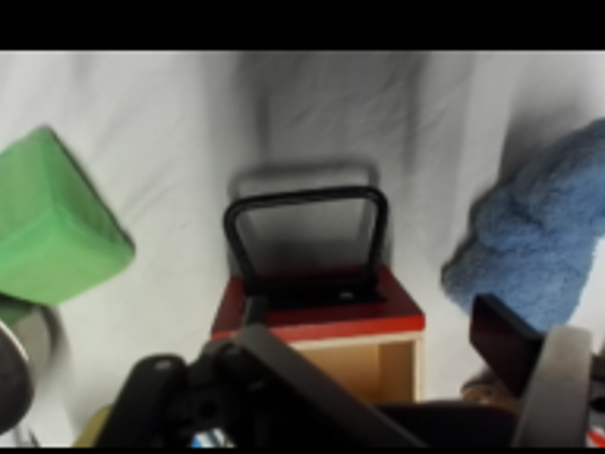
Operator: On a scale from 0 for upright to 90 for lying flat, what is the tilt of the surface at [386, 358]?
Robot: 3 degrees
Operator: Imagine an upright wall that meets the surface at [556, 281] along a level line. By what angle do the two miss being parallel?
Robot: 86 degrees
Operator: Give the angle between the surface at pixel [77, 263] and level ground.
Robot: 41 degrees
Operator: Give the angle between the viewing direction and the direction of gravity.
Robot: 19 degrees
